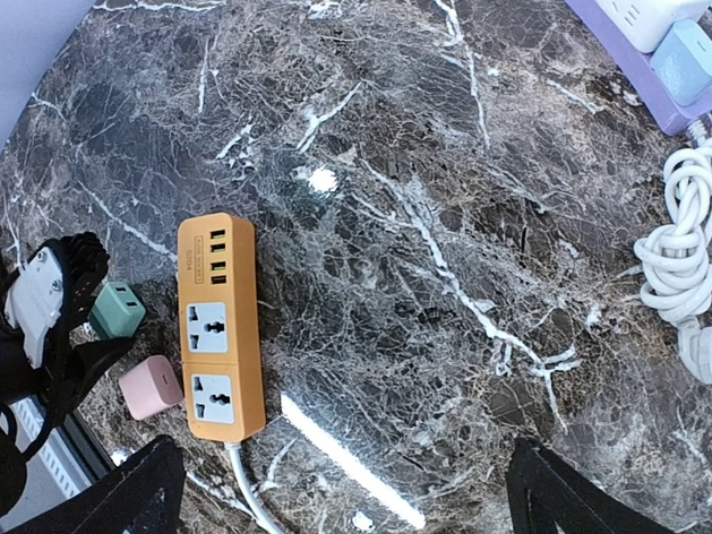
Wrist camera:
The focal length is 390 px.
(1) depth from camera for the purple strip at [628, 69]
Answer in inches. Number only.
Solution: 8.4
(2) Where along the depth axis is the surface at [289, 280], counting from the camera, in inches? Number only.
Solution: 10.6
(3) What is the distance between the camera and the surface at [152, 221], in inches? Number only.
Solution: 12.1
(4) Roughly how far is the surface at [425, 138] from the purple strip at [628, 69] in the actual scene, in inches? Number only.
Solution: 6.7
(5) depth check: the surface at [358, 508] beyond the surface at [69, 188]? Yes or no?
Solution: No.
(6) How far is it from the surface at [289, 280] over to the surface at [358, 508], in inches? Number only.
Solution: 6.8
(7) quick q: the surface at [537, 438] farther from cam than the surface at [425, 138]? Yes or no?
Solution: No.
